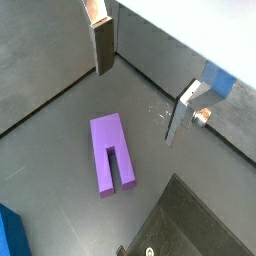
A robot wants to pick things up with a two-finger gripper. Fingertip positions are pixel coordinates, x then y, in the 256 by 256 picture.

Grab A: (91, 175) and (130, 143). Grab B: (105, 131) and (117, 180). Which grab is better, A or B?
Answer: A

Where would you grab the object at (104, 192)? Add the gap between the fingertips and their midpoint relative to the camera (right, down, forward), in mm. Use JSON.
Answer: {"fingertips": [[88, 161], [132, 147]], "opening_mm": 74, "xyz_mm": [-23, 31, 259]}

